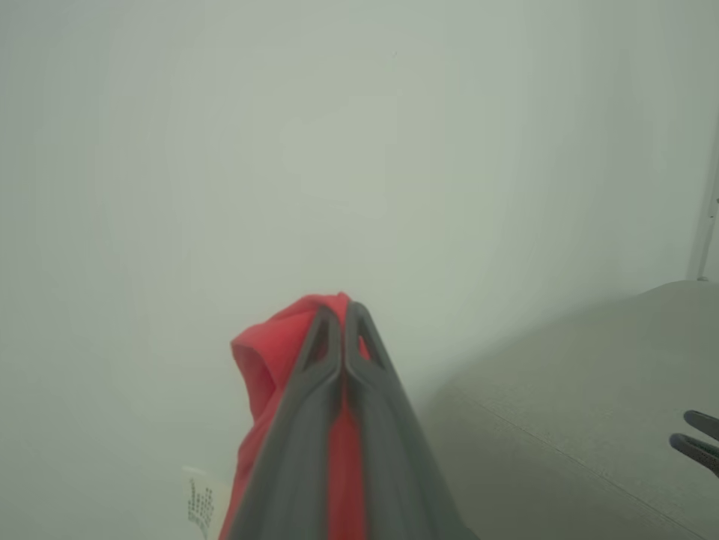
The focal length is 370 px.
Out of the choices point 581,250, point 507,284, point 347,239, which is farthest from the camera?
point 581,250

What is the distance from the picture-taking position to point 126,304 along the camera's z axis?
484 mm

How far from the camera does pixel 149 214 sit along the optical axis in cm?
47.8

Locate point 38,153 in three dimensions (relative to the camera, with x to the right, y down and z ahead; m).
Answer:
(-0.369, -0.135, 0.402)

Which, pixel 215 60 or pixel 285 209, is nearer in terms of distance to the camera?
pixel 215 60

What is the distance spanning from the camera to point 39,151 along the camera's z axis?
1.319 feet

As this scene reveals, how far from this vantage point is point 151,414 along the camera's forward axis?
531 millimetres

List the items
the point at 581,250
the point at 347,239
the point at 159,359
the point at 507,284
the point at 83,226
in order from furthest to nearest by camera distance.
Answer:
the point at 581,250 > the point at 507,284 > the point at 347,239 > the point at 159,359 > the point at 83,226

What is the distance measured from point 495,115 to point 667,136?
0.856m

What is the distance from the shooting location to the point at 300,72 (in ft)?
1.790

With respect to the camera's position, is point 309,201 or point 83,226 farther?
point 309,201

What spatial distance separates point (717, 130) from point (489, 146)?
123.0cm

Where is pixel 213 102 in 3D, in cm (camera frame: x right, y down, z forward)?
(-19.7, -22.6, 49.2)

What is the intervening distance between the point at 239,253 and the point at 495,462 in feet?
1.649

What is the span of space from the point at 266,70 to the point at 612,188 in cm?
104.4

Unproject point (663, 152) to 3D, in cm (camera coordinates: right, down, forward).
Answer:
(100.6, -38.9, 120.8)

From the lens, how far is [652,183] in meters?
1.226

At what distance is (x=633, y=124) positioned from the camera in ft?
3.467

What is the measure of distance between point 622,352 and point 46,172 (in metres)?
0.972

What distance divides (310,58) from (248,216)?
251 millimetres

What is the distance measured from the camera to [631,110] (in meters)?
1.027

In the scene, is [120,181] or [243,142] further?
[243,142]

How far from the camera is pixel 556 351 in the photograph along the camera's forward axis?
74.6 centimetres
